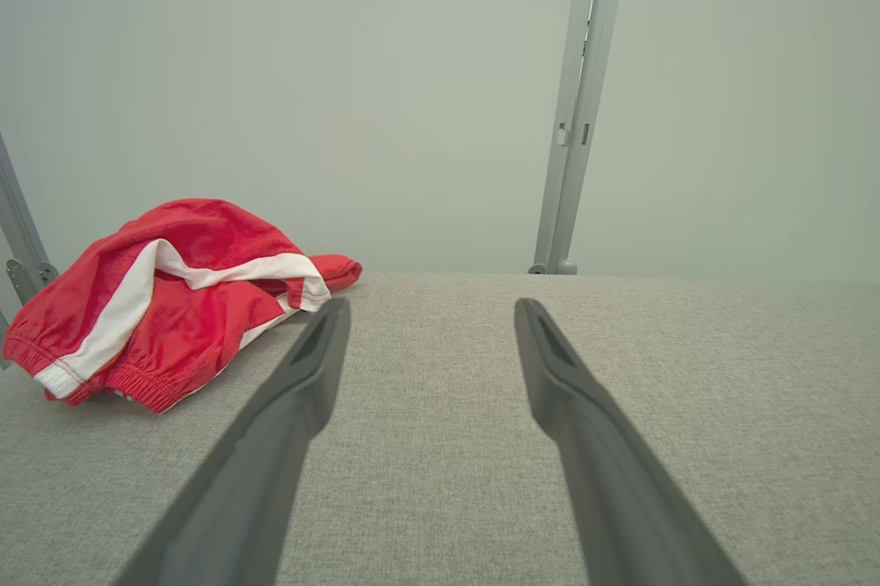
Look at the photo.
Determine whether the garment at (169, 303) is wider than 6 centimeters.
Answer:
Yes.
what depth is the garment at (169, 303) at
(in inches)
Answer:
11.6 inches.
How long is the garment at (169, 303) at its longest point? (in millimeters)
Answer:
198 millimeters.
